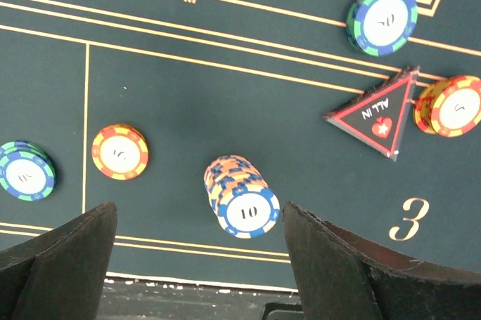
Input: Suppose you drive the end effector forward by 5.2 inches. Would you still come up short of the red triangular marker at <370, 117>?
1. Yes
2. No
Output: 2
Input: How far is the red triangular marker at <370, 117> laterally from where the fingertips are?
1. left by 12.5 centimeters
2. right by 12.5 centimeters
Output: 2
